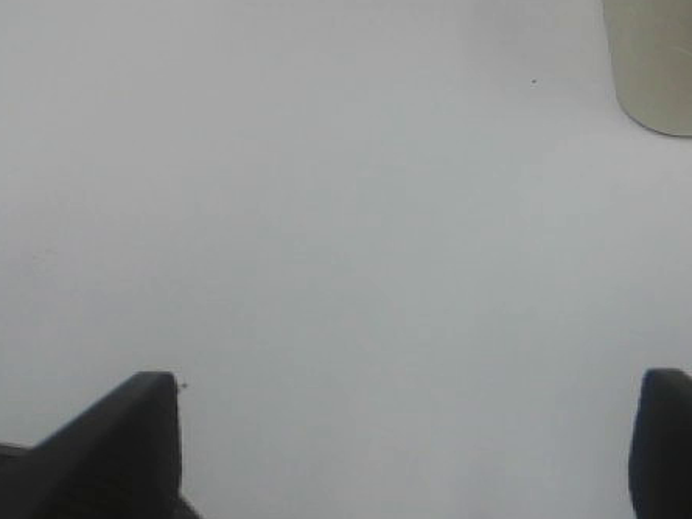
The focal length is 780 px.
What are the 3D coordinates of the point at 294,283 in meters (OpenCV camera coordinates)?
(-0.025, 0.012, 0.379)

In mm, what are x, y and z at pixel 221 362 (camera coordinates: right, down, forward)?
(-56, 47, 362)

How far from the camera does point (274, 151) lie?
1.367 feet

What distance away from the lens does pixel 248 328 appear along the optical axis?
1.213 feet

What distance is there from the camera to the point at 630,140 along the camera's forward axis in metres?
0.410

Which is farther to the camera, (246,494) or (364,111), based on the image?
(364,111)

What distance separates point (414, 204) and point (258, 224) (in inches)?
3.13

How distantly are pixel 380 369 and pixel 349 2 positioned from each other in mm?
234

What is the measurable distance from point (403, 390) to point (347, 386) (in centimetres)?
2.5

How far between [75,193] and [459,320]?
0.206 meters

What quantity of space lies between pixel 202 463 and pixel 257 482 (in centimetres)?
2.5

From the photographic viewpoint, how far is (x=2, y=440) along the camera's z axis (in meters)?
0.352

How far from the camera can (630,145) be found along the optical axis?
408 mm

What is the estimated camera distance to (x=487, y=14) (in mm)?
457

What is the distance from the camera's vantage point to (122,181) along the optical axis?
0.412m

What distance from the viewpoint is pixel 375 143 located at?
41.6 centimetres

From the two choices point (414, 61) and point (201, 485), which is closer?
point (201, 485)

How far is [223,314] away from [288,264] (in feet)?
0.128

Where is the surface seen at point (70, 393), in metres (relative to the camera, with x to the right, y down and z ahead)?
(-0.121, 0.059, 0.359)

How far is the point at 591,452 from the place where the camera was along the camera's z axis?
333 mm

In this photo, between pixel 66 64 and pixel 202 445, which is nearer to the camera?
pixel 202 445
